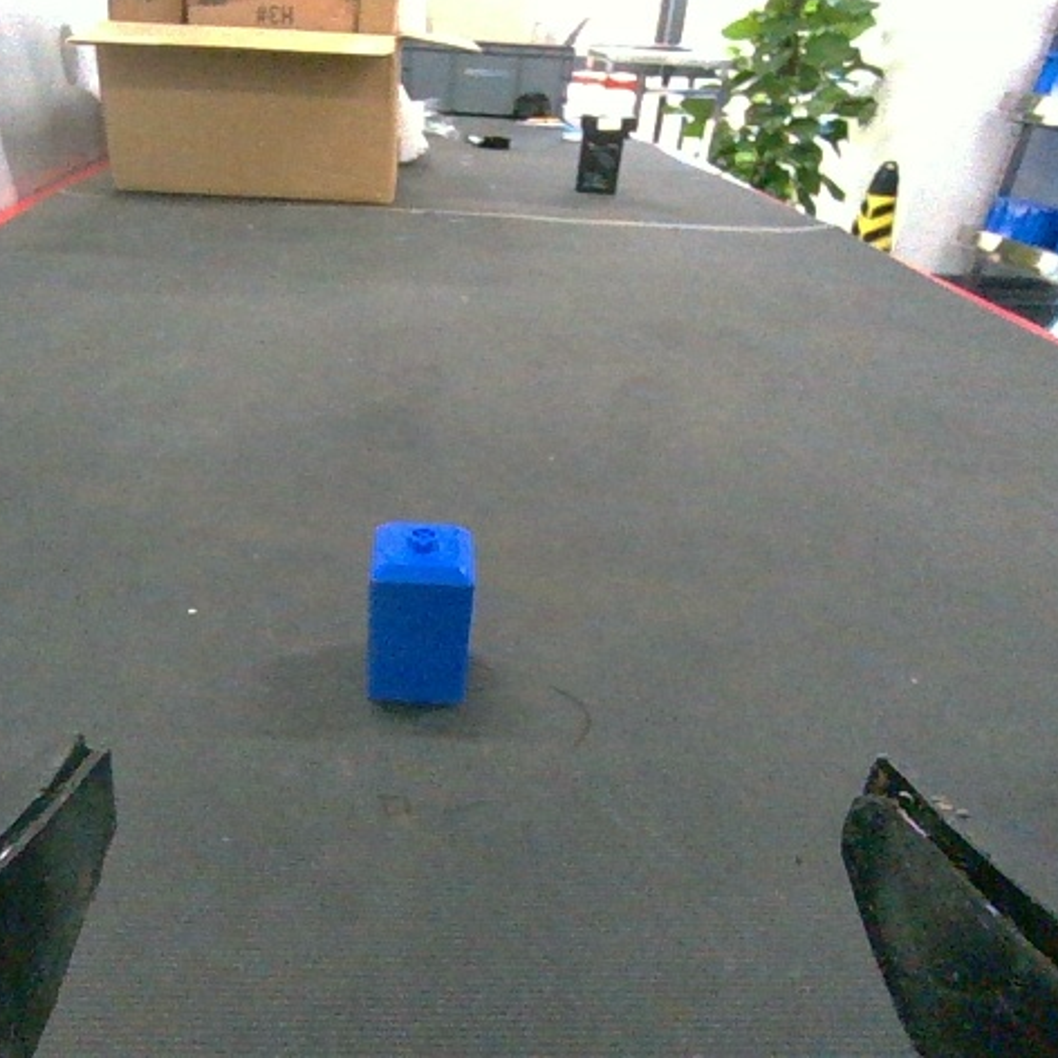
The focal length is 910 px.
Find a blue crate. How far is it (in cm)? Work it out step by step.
Position in the image: (422, 563)
Edge pixels: (418, 702), (424, 522)
Apparent span = sqrt((424 - 418)^2 + (702 - 522)^2) = 180 px
True span: about 8.2 cm
Depth = focal length * true span / apparent span = 910 * 8.2 / 180 = 41.5 cm
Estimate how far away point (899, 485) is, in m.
0.653
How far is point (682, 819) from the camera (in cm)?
36.6
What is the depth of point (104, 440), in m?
0.652
